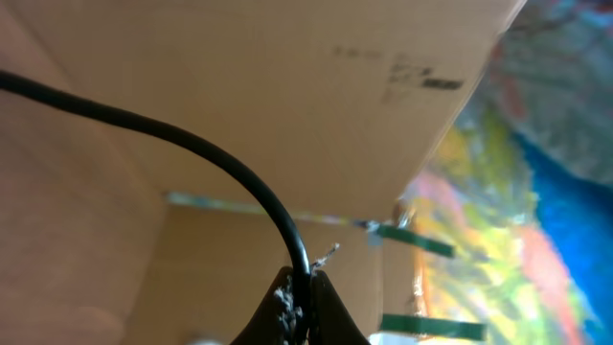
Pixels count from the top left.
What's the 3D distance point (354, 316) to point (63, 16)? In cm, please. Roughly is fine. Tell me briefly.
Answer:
96 cm
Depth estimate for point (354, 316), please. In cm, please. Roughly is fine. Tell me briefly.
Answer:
Looks like 92 cm.
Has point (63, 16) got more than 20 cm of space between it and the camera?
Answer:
yep
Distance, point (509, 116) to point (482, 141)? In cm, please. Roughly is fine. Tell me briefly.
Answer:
~19 cm
